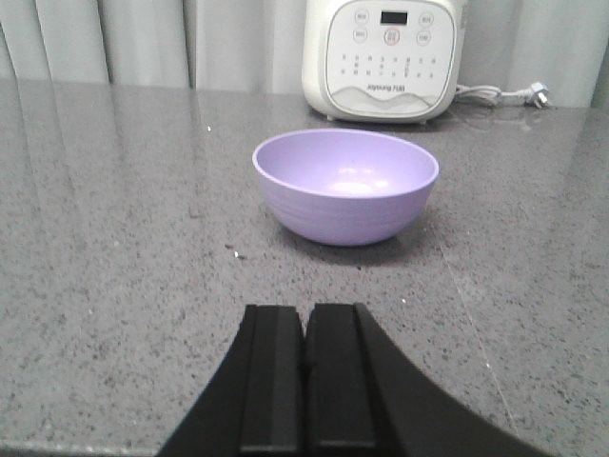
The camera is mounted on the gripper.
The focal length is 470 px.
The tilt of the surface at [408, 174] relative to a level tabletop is 62 deg.
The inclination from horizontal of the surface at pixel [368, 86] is 89 deg.
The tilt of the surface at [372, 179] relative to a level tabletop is 45 deg.
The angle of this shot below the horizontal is 29 deg.
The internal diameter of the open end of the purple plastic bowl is 13.1 cm.
